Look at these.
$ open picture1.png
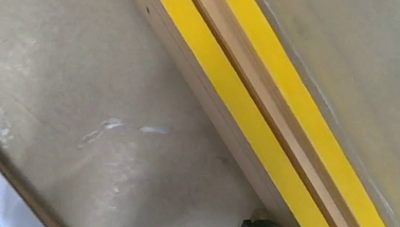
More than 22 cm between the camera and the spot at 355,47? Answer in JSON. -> {"answer": false}
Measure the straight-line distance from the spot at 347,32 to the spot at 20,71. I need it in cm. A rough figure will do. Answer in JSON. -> {"answer_cm": 10}
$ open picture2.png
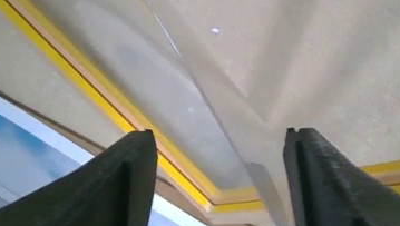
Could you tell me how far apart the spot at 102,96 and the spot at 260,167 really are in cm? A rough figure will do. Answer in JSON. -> {"answer_cm": 15}
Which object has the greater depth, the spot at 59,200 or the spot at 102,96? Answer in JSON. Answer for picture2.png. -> {"answer": "spot at 102,96"}
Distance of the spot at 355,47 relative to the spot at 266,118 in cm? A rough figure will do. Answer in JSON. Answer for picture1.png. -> {"answer_cm": 3}
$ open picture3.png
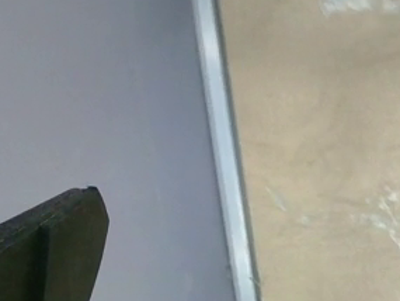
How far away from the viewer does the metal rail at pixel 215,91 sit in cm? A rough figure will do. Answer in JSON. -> {"answer_cm": 30}
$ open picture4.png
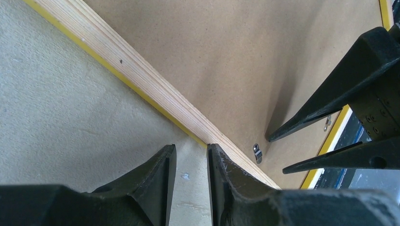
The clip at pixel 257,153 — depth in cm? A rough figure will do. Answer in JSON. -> {"answer_cm": 20}
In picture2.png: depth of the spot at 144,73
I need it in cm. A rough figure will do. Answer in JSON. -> {"answer_cm": 41}
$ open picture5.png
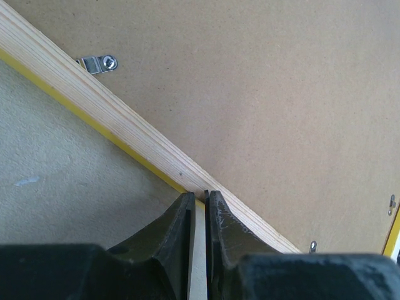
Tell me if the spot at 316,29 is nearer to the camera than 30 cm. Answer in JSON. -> {"answer": true}
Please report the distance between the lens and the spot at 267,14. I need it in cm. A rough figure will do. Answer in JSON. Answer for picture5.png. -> {"answer_cm": 18}
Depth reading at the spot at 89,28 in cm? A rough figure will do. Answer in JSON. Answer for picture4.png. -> {"answer_cm": 10}
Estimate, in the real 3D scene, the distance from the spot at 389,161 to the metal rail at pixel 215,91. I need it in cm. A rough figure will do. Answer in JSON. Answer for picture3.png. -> {"answer_cm": 9}
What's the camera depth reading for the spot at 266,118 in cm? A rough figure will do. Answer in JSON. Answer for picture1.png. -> {"answer_cm": 14}
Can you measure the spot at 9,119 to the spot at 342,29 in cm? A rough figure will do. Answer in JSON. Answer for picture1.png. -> {"answer_cm": 11}
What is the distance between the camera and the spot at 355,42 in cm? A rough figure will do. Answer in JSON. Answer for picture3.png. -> {"answer_cm": 25}
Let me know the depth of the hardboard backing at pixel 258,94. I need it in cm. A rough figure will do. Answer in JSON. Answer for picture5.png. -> {"answer_cm": 18}
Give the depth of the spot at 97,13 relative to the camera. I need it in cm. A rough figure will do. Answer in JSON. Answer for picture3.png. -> {"answer_cm": 27}
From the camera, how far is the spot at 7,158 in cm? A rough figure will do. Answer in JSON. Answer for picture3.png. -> {"answer_cm": 23}
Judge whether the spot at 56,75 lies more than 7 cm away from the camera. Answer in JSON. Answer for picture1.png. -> {"answer": true}
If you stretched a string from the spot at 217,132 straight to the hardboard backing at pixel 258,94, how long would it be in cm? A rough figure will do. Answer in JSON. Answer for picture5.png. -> {"answer_cm": 4}
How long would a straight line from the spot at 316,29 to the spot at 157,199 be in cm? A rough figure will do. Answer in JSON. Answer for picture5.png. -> {"answer_cm": 18}
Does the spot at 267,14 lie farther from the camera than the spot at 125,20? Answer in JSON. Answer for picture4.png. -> {"answer": true}
